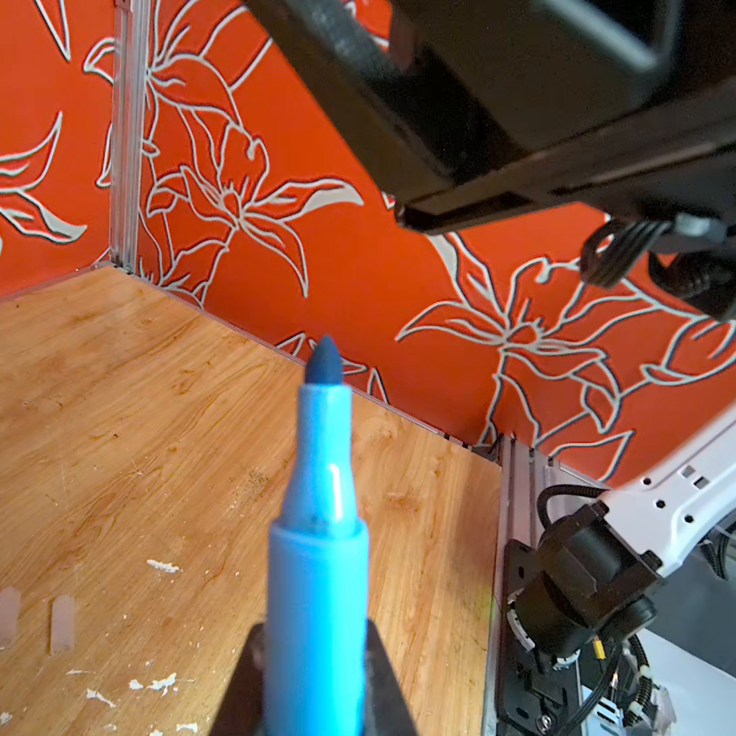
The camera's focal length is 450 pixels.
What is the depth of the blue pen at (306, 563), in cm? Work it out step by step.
Actual size ≈ 1.4 cm
Opposite edges: (268, 562), (368, 565)
Apparent size = √((368 - 268)² + (565 - 562)²) = 100 px
Depth = focal length × actual size / apparent size = 450 × 1.4 / 100 = 6.3 cm
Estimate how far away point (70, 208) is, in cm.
71.3
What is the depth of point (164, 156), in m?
0.74
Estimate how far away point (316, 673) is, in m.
0.06
